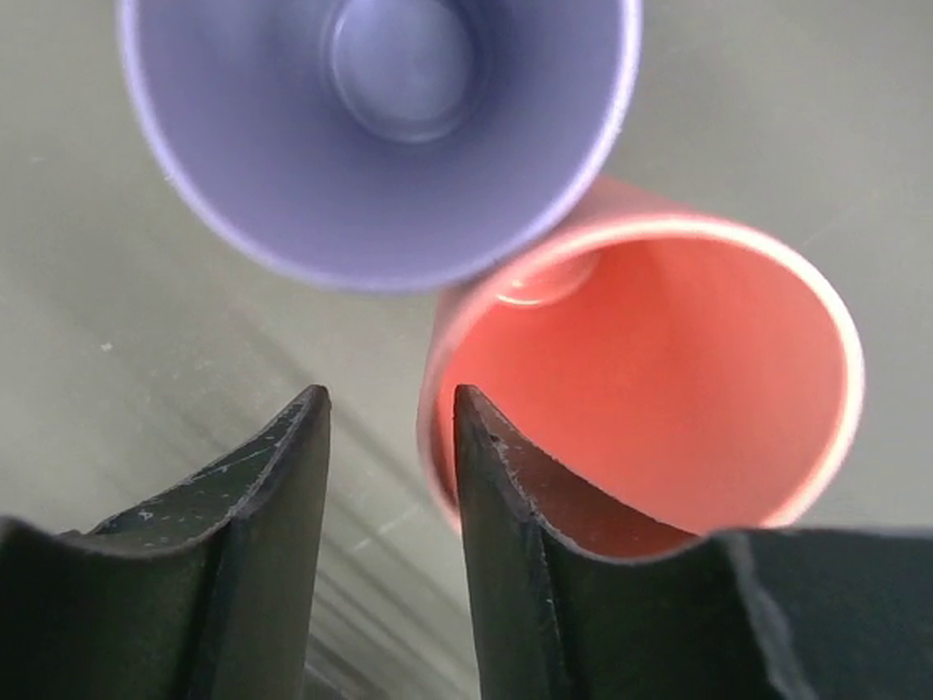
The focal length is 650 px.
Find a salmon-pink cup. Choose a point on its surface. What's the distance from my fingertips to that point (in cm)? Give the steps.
Where the fingertips would meet: at (391, 398), depth ≈ 14.9 cm
Salmon-pink cup: at (661, 345), depth ≈ 19.3 cm
Forward = object depth - fingertip depth = 19.3 - 14.9 = 4.4 cm
Right of the fingertips ≈ 8.0 cm
Down from the fingertips ≈ -1.0 cm
Total distance = √(forward² + right² + down²) = √(4.4² + 8.0² + (-1.0)²) = 9.2 cm
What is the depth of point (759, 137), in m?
0.230
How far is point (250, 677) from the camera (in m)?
0.072
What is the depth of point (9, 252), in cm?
26.0
